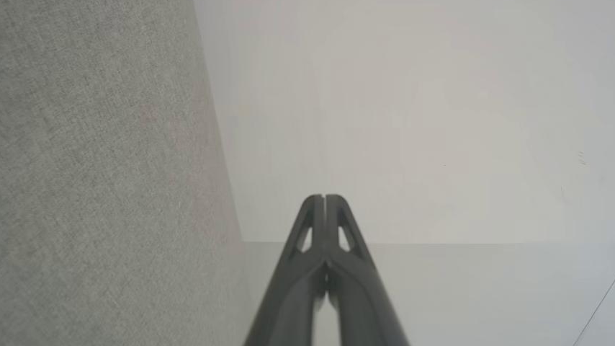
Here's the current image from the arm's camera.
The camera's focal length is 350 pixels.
Between the surface at (210, 192) and the surface at (185, 197), what's closest to the camera?
the surface at (185, 197)
Between the surface at (56, 9) and the surface at (213, 218), what's closest to the camera?
the surface at (56, 9)
Between the surface at (184, 90) and the surface at (322, 23), what's closest to the camera?
the surface at (184, 90)
Tell me the distance from the viewpoint to the surface at (473, 88).
0.485 meters
In the actual world, the surface at (322, 23) is how far from the surface at (185, 197)?
0.291 meters
